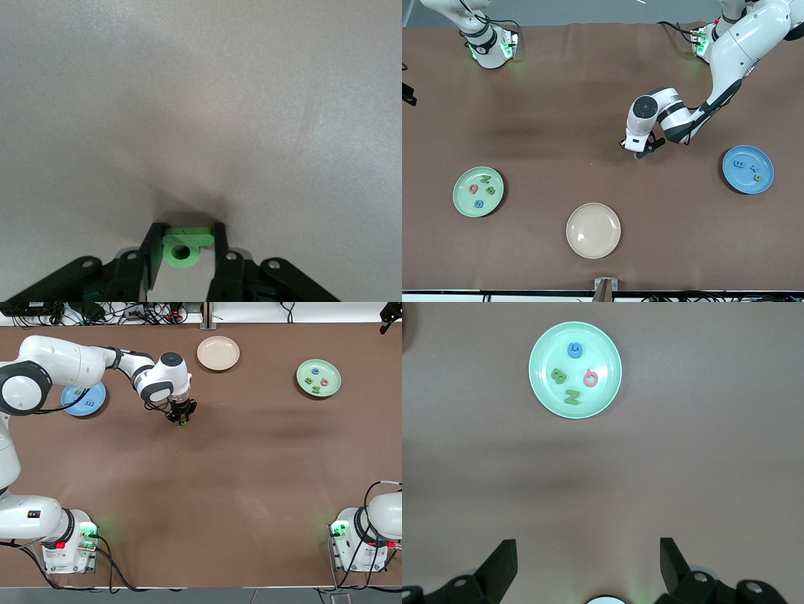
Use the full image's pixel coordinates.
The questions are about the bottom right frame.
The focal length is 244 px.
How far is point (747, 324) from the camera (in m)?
0.514
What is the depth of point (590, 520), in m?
0.612
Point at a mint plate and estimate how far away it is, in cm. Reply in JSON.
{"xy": [540, 348], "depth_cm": 51.3}
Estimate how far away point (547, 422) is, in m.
0.561
